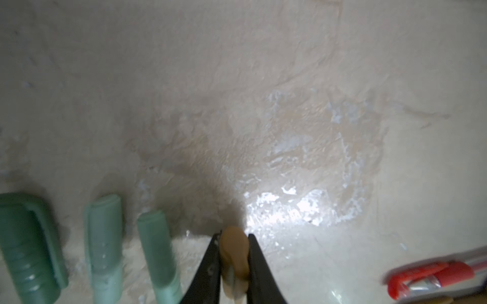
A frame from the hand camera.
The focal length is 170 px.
[request] Is the gold cap located at 233,259 inside 5 cm of the manipulator's finger tips?
(a) No
(b) Yes
[reply] b
